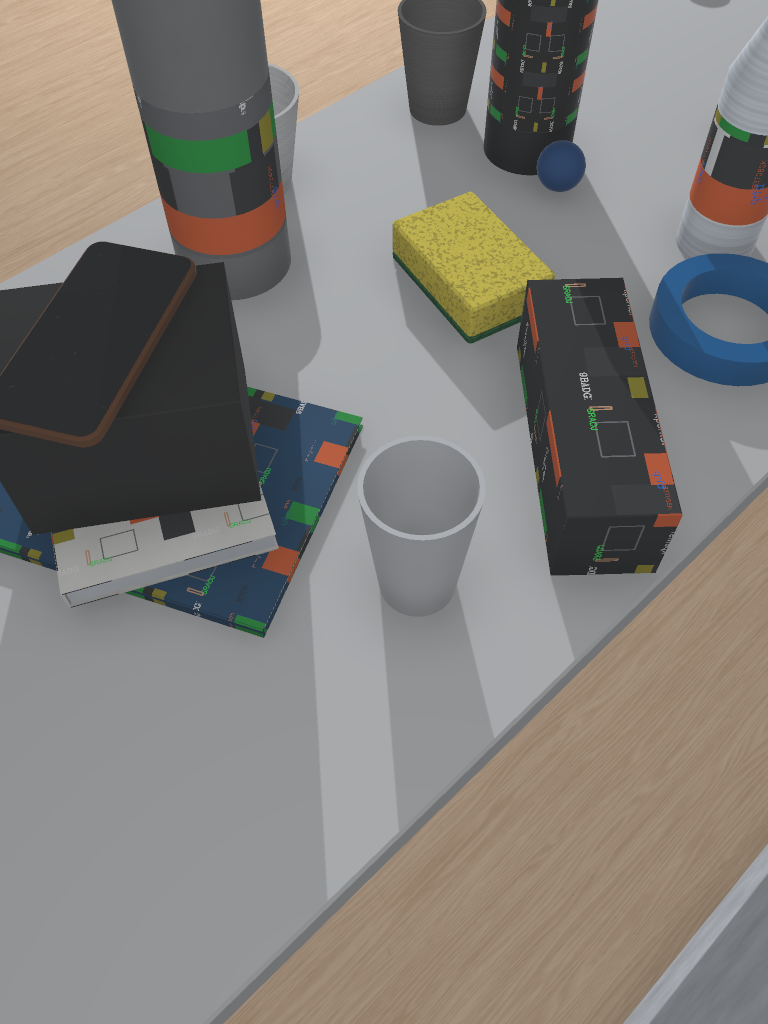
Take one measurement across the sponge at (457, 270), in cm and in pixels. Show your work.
Real span ≈ 7.9 cm
Edge pixels: (428, 296), (507, 227)
Apparent span = √((507 - 428)² + (296 - 227)²) = 105 px
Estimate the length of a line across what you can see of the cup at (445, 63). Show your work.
Real span ≈ 6.0 cm
Edge pixels: (404, 63), (475, 63)
Apparent span = 475 - 404 = 71 px
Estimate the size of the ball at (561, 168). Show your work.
Real span ≈ 3.9 cm
Edge pixels: (561, 140), (561, 191)
Apparent span = 191 - 140 = 51 px
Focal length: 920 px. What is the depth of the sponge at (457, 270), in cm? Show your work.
Depth = focal length · real span / apparent span = 920 · 7.9 / 105 = 69.2 cm
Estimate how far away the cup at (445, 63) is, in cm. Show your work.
Depth = focal length · real span / apparent span = 920 · 6.0 / 71 = 77.7 cm
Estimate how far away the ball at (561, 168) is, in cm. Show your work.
Depth = focal length · real span / apparent span = 920 · 3.9 / 51 = 70.4 cm
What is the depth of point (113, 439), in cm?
49.1
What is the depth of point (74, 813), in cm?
48.3
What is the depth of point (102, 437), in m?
0.469
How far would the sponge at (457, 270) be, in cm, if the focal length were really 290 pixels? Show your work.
Depth = focal length · real span / apparent span = 290 · 7.9 / 105 = 21.8 cm
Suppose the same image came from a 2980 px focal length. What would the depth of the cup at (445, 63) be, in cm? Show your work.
Depth = focal length · real span / apparent span = 2980 · 6.0 / 71 = 251.8 cm
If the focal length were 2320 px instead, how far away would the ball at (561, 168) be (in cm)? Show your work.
Depth = focal length · real span / apparent span = 2320 · 3.9 / 51 = 177.4 cm
